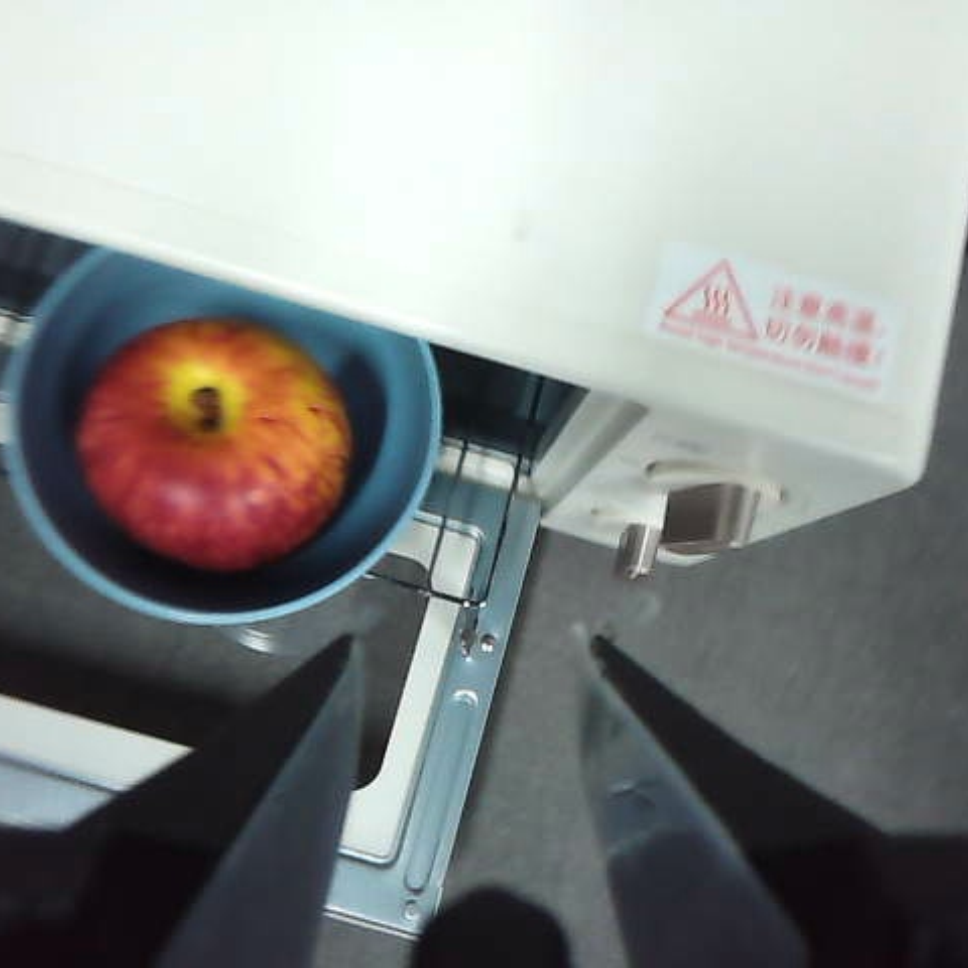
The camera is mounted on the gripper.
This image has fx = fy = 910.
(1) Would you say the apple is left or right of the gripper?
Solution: left
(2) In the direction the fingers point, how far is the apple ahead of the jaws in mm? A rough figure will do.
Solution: about 115 millimeters
